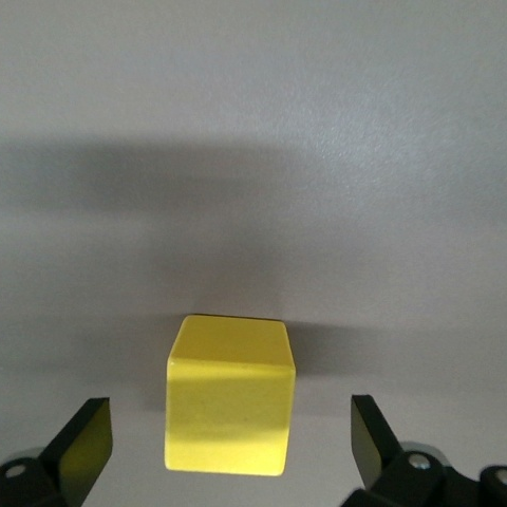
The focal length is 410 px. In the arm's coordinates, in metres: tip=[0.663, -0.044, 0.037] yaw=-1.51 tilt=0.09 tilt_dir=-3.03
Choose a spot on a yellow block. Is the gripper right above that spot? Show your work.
Yellow block: pixel (230, 408)
Going straight down, the gripper lands at: (231, 403)
Error right in the image ≈ 0.000 m
Error up in the image ≈ 0.000 m
Image right, in the arm's axes = (cos(yaw), sin(yaw)) = (cos(-1.51), sin(-1.51)) = (0.061, -0.998)
Image up, in the arm's axes = (-sin(yaw), cos(yaw)) = (0.998, 0.061)
Move = error right × image right + error up × image up = 0.000 × (0.061, -0.998) + 0.000 × (0.998, 0.061) = (0.000, 0.000) m
Goal = tip + move = (0.663, -0.044) + (0.000, 0.000) = (0.663, -0.044) m
Distance to move = √(0.000² + 0.000²) = 0.000 m
Lined up (within 0.02 m)? 0.000 < 0.02, so yes
